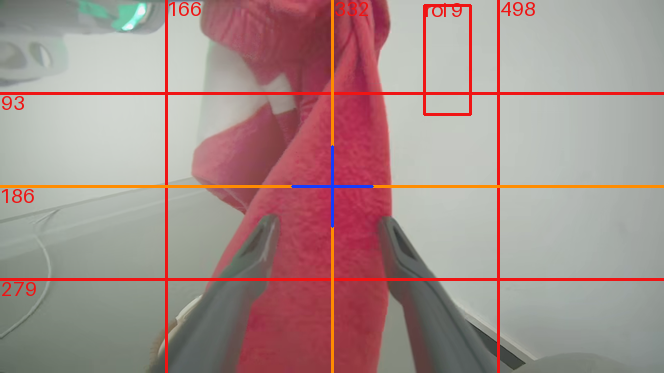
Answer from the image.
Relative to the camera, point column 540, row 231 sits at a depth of 44.1 cm.
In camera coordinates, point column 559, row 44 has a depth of 40.5 cm.
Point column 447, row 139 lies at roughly 50.5 cm from the camera.
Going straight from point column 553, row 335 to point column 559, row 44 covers 52.0 cm.
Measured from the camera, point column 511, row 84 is 44.3 cm away.
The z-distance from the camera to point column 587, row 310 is 41.5 cm.
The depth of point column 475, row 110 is 47.5 cm.
